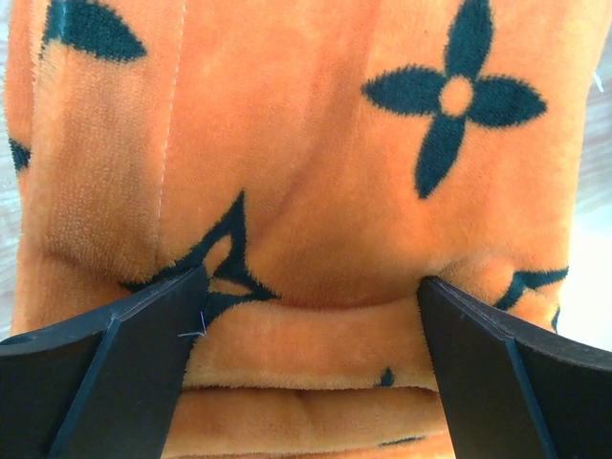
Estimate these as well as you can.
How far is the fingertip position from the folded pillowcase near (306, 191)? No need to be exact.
about 4 cm

